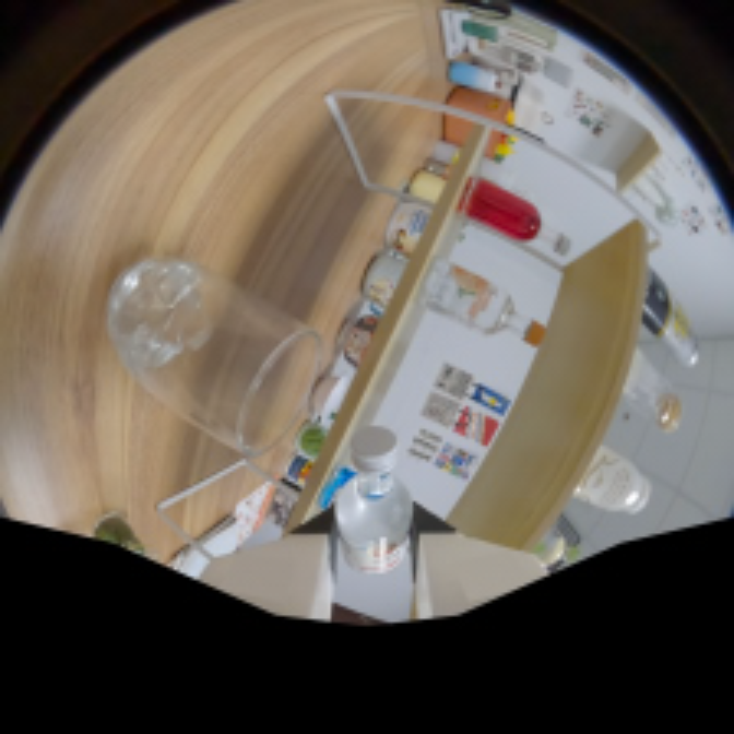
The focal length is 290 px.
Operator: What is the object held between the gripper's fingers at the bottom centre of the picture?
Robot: It is a clear bottle with a grey cap.
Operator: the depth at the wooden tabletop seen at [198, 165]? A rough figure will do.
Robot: The estimated depth of the wooden tabletop seen at [198, 165] from the camera is 13 cm.
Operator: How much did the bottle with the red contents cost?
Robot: The photo can't show what that bottle cost.
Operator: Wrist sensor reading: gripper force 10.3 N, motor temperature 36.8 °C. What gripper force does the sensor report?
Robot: 10.3 N
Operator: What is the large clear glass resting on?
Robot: A wooden surface
